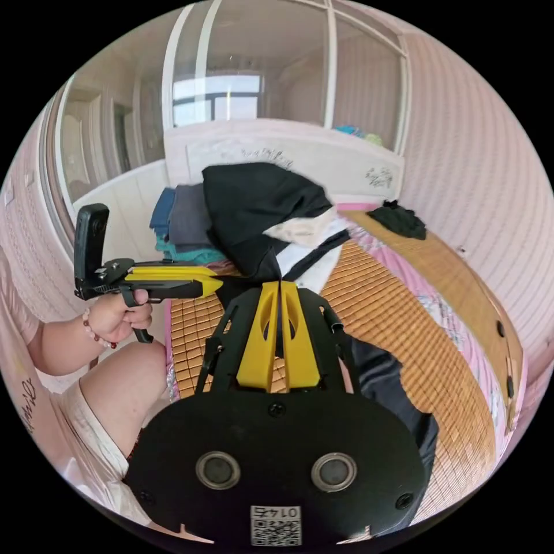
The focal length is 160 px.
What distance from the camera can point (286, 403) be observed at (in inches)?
1.80
